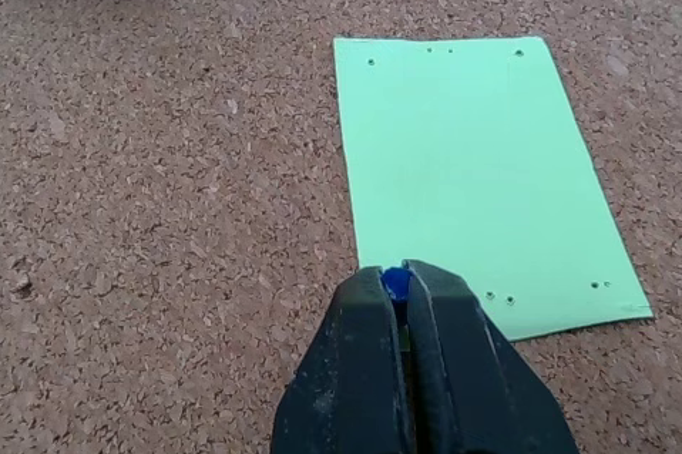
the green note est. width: 52 millimeters
